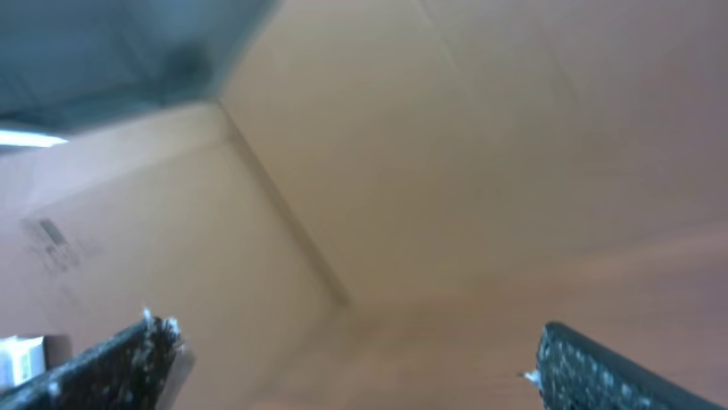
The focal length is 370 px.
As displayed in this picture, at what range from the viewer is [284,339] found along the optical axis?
3.507ft

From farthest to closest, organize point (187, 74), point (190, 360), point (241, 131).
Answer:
1. point (187, 74)
2. point (241, 131)
3. point (190, 360)

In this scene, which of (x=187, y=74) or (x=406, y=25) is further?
(x=187, y=74)

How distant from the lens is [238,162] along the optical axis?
1.162m

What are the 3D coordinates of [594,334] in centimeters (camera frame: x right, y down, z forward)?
(30.3, 16.9, 47.4)

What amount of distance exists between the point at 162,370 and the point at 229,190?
108.1cm

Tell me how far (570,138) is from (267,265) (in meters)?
0.857

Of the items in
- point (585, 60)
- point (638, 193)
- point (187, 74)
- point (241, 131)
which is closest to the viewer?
point (585, 60)

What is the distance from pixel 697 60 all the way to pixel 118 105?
3.791 meters

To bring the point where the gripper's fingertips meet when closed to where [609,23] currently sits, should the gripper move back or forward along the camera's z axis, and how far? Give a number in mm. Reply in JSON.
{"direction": "forward", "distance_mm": 394}

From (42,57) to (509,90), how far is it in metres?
3.579

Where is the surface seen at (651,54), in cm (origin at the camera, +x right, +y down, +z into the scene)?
(37.9, -19.5, 47.7)

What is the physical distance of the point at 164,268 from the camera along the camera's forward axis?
92.9cm

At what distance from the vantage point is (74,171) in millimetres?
876

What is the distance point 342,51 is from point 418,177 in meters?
0.306

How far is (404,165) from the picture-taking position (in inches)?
31.83

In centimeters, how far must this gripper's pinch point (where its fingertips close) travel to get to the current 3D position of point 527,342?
53.2

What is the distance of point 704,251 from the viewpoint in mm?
485

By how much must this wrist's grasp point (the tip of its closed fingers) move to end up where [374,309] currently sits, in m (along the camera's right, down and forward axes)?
(0.039, 0.256, 0.926)

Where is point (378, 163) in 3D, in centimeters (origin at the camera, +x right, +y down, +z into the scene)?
(4.0, -9.2, 84.9)

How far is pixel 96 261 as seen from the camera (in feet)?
2.755

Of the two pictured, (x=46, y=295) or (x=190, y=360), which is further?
(x=190, y=360)

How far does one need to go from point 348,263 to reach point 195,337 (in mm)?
452

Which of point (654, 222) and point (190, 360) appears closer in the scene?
point (654, 222)

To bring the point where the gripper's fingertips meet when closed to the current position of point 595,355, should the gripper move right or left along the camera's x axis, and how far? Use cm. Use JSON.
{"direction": "right", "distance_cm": 4.8}

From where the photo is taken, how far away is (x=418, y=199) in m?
0.829

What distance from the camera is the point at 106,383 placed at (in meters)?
0.070
